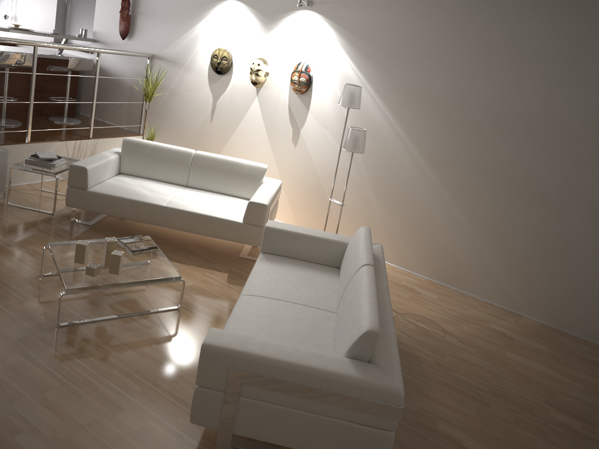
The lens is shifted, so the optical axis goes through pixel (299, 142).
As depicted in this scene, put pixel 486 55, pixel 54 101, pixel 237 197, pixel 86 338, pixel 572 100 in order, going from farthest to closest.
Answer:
pixel 54 101, pixel 237 197, pixel 486 55, pixel 572 100, pixel 86 338

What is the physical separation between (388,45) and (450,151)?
1150mm

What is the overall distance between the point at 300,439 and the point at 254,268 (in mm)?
1378

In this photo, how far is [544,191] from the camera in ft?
14.0

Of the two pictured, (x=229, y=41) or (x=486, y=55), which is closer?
(x=486, y=55)

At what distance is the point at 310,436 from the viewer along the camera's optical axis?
223 centimetres

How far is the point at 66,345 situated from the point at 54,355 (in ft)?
0.35

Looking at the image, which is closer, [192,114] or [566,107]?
[566,107]

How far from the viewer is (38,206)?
16.0 feet

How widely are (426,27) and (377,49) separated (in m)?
0.50

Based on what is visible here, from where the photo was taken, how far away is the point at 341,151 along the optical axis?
520 cm

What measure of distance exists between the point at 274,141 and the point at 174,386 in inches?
124

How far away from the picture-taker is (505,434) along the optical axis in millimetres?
2870

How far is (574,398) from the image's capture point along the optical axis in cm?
333

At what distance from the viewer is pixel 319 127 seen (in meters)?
5.31

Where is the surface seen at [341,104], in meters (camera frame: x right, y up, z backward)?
(0.37, 0.33, -4.48)

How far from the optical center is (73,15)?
7409mm

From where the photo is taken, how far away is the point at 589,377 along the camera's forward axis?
361 cm

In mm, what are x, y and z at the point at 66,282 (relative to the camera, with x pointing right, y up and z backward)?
(-1429, -858, -3147)

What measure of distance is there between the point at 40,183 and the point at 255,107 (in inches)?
96.2

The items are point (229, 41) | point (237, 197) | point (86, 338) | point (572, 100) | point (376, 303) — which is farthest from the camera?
point (229, 41)

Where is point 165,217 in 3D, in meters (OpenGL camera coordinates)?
(-1.15, -0.65, -4.40)

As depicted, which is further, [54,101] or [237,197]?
[54,101]
